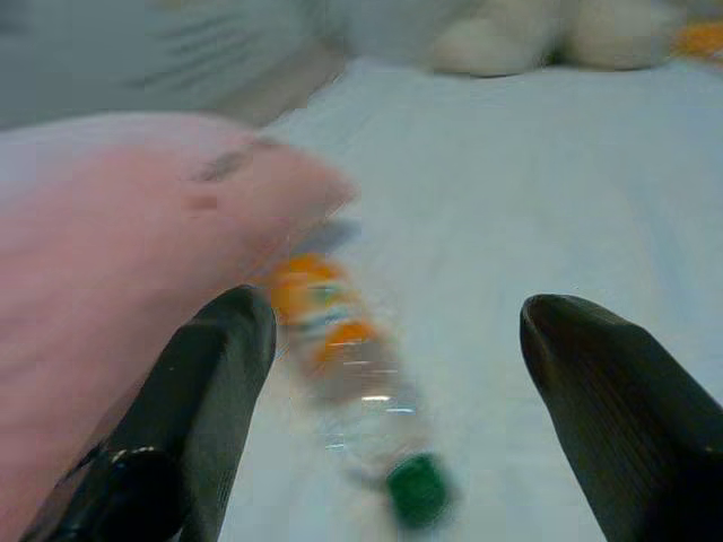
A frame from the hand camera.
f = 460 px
Is pixel 588,33 more distant from the camera than 44 cm?
yes

Distance, pixel 685,40 to pixel 686,25, in cm?
approx. 5.8 cm

Calculate the distance from pixel 136,412 to pixel 574,408. [cm]
approx. 7.0 cm

Can you tell if pixel 136,412 is more than 10 cm away from the camera?
no

